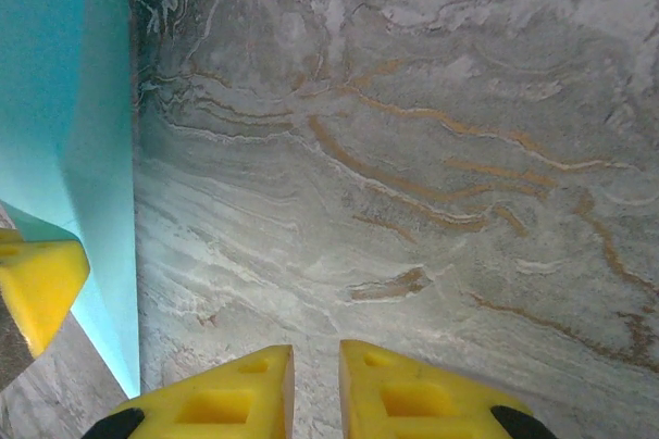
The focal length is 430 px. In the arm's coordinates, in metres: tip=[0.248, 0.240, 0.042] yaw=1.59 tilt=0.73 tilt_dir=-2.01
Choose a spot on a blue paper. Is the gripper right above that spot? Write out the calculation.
Blue paper: pixel (48, 114)
Where the gripper would land: (379, 321)
Error right in the image ≈ -0.108 m
Error up in the image ≈ 0.059 m
Image right, in the arm's axes = (cos(yaw), sin(yaw)) = (cos(1.59), sin(1.59)) = (-0.019, 1.000)
Image up, in the arm's axes = (-sin(yaw), cos(yaw)) = (-1.000, -0.019)
Move = error right · image right + error up · image up = -0.108 · (-0.019, 1.000) + 0.059 · (-1.000, -0.019) = (-0.057, -0.109) m
New position = tip + move = (0.248, 0.240) + (-0.057, -0.109) = (0.191, 0.131) m
Length of the move = √((-0.057)² + (-0.109)²) = 0.123 m
Lined up (within 0.02 m)? 0.123 ≥ 0.02, so no
